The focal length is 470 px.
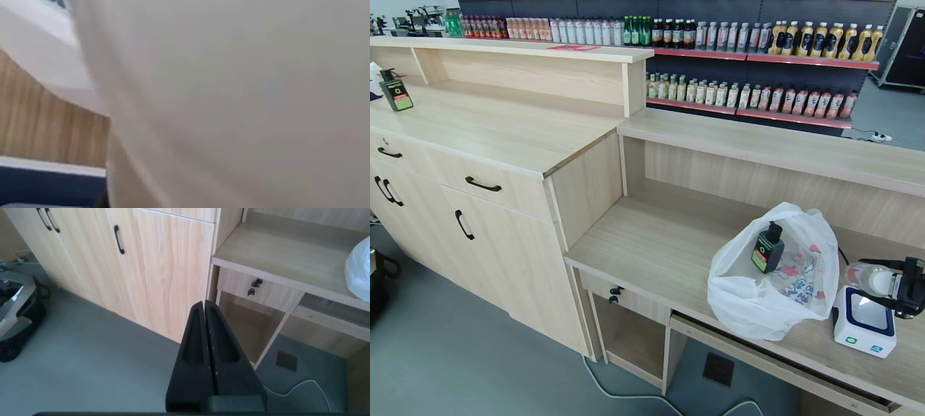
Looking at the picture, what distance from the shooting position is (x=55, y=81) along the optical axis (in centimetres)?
16.4

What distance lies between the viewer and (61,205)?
0.506 ft

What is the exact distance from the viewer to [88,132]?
0.785 ft

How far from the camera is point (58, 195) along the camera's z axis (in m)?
0.154

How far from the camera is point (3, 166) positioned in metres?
0.146

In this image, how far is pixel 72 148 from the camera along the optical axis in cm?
23.2
